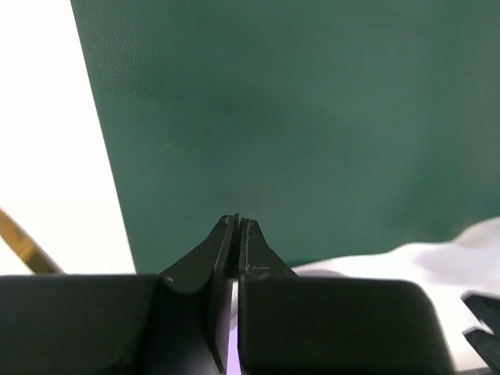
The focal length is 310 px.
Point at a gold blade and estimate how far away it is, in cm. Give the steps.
Position in the image: (33, 257)
Endpoints: (17, 255), (32, 240)
Span in pixels = sqrt((32 - 17)^2 + (255 - 240)^2) = 21 px
True span ≈ 1.5 cm
Distance from the camera = focal length * true span / span in pixels = 310 * 1.5 / 21 = 22.1 cm
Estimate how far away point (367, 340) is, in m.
0.03
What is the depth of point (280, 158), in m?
0.23
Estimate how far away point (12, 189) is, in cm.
18.3
